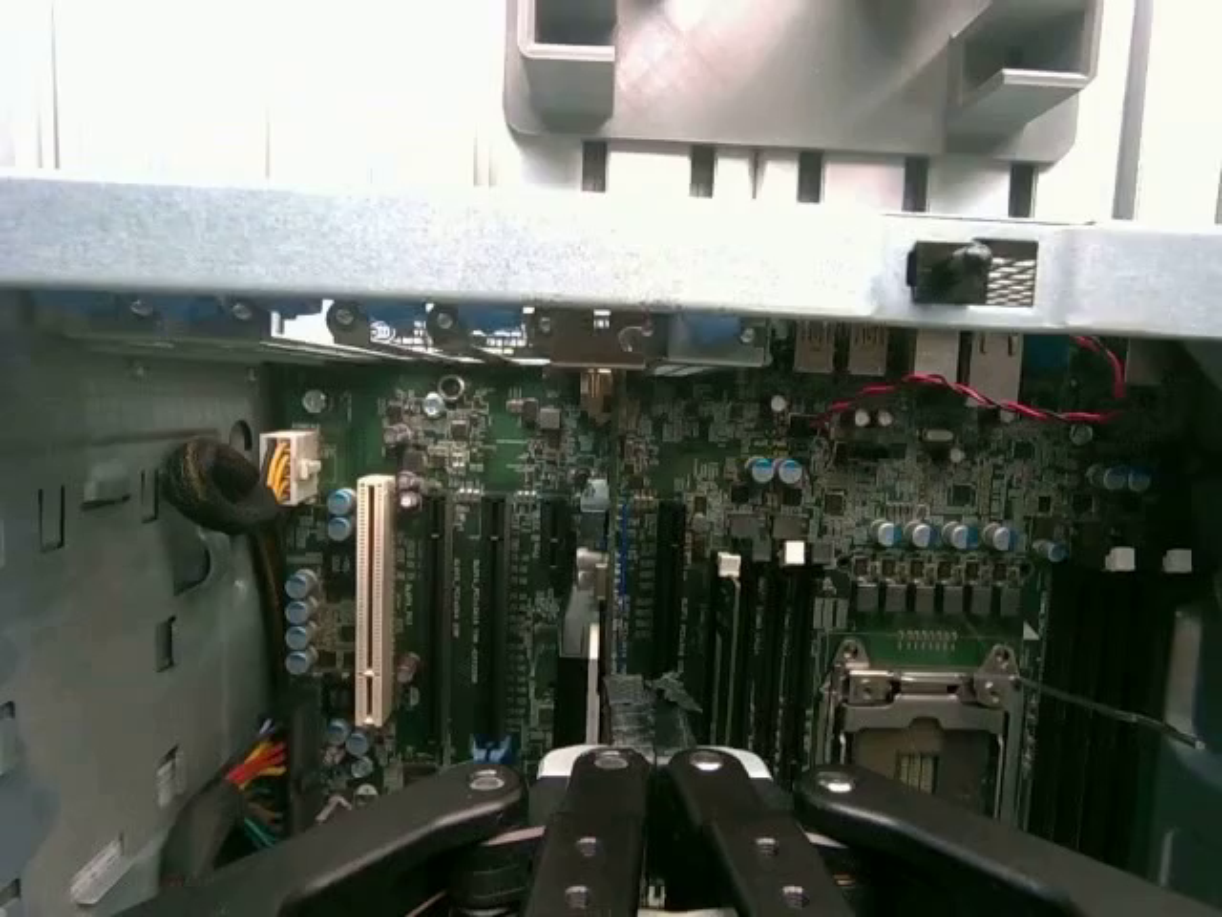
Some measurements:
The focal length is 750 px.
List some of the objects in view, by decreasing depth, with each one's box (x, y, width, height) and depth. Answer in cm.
- black memory slot: [475, 495, 35, 246]; 27.1 cm
- black memory slot: [779, 567, 36, 220]; 27.0 cm
- black memory slot: [699, 560, 36, 185]; 26.8 cm
- black memory slot: [726, 543, 40, 208]; 26.7 cm
- black memory slot: [750, 564, 35, 204]; 26.5 cm
- green circuit board: [279, 359, 891, 432]; 26.4 cm
- black memory slot: [420, 495, 33, 254]; 26.4 cm
- black memory slot: [653, 501, 32, 175]; 26.3 cm
- blue cylindrical capacitor: [284, 648, 33, 28]; 26.2 cm
- blue cylindrical capacitor: [284, 623, 33, 27]; 26.1 cm
- blue cylindrical capacitor: [284, 567, 35, 33]; 26.0 cm
- blue cylindrical capacitor: [284, 598, 33, 27]; 26.0 cm
- blue cylindrical capacitor: [327, 487, 30, 29]; 25.8 cm
- blue cylindrical capacitor: [327, 516, 28, 27]; 25.8 cm
- white expansion slot: [355, 476, 40, 252]; 25.7 cm
- white power connector: [260, 430, 61, 76]; 24.9 cm
- black cable bundle: [162, 437, 119, 98]; 20.5 cm

